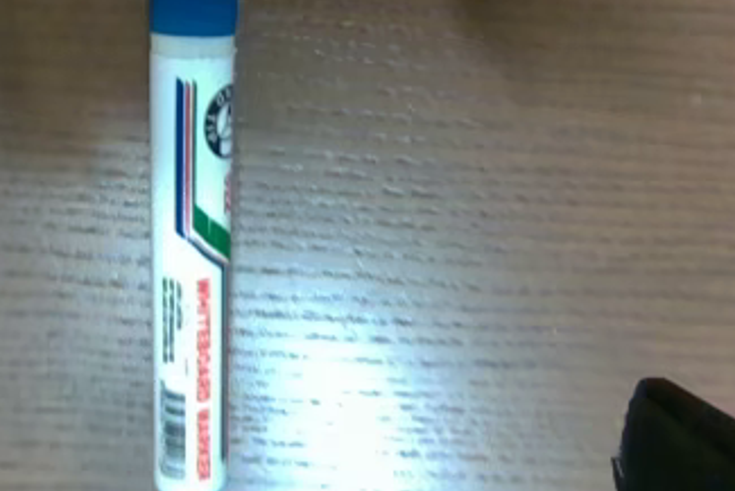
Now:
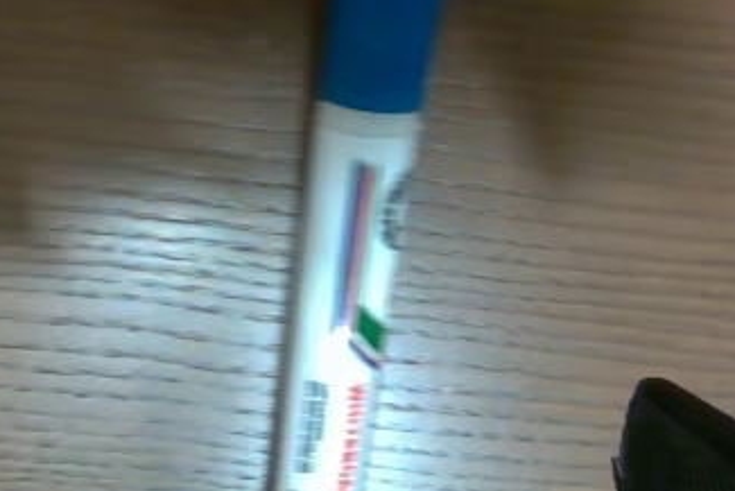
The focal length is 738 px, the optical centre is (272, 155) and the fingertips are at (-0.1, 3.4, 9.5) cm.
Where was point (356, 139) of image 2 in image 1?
[181, 62]
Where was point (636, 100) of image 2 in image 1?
[436, 26]
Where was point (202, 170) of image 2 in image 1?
[67, 104]
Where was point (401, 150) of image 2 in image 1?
[221, 69]
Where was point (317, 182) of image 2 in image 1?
[154, 102]
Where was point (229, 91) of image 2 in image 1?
[83, 31]
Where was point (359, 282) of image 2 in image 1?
[192, 189]
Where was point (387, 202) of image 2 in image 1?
[208, 114]
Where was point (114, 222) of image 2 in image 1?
out of view
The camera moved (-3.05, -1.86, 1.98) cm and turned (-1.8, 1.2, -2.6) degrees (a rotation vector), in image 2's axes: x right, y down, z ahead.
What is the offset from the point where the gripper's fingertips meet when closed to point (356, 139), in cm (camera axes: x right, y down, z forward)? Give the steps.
Match in image 1: (181, 62)
Lens distortion: small
Without the rotation = (181, 62) rotated by (1.8, -1.2, 2.6) degrees = (170, 34)
Parallax in x = 170 - 356 = -186 px
Pixels from centre = 170 - 272 = -102 px
Depth = (focal length * move right - pixels from centre * move ahead) / parallax = (738 * (-3.05) - (-102) * 1.98) / (-186) = (-2250.9 - (-201.96)) / (-186) = -2048.94 / (-186) = 11.0 cm
Right of the camera = (x - centre x) * depth / focal length = (356 - 272) * 11.0 / 738 = 1.3 cm
Down from the camera = (y - centre y) * depth / focal length = (139 - 155) * 11.0 / 738 = -0.2 cm
Offset = (right, down, depth) - fingertips = (1.3, -0.2, 11.0) - (-0.1, 3.4, 9.5) = (1.4, -3.6, 1.5) cm
Is that point where the fingertips would close? no
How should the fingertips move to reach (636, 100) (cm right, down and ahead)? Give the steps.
Match in image 1: (436, 26)
Lens distortion: small
Without the rotation = (436, 26) rotated by (1.8, -1.2, 2.6) degrees = (427, 10)
Parallax in x = 427 - 636 = -209 px
Pixels from centre = 427 - 272 = 155 px
Depth = (focal length * move right - pixels from centre * move ahead) / parallax = (738 * (-3.05) - 155 * 1.98) / (-209) = (-2250.9 - 306.9) / (-209) = -2557.8 / (-209) = 12.2 cm
Right of the camera = (x - centre x) * depth / focal length = (636 - 272) * 12.2 / 738 = 6.0 cm
Down from the camera = (y - centre y) * depth / focal length = (100 - 155) * 12.2 / 738 = -0.9 cm
Offset = (right, down, depth) - fingertips = (6.0, -0.9, 12.2) - (-0.1, 3.4, 9.5) = (6.1, -4.3, 2.7) cm
Is that point where the fingertips would close? no
